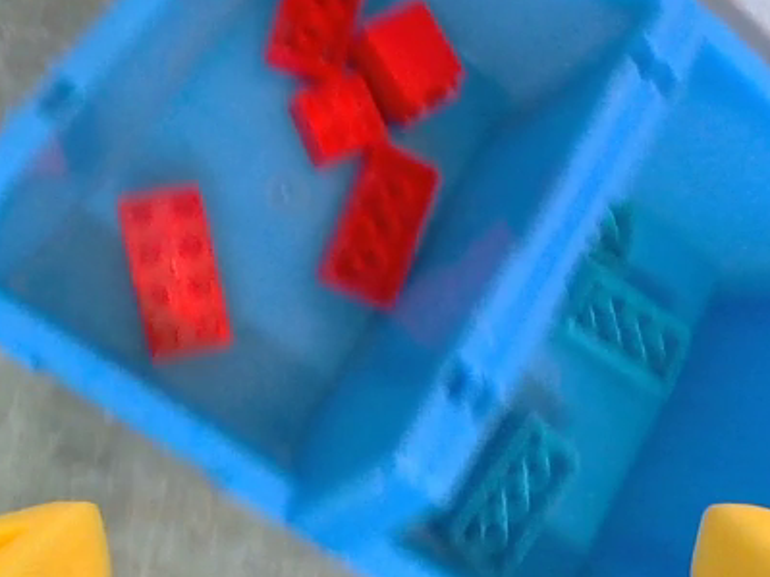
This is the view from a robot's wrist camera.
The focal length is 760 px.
Query: If one sentence says the blue tray at column 676, row 305 is not left of centre and another says the blue tray at column 676, row 305 is not right of centre, which sentence is wrong, the first or the second? Return JSON.
Result: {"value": "the second"}
Query: If only the left half of the picture were kept, would the small red studded plastic brick at column 165, row 228 be cropped out? Return JSON.
Result: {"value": "no"}
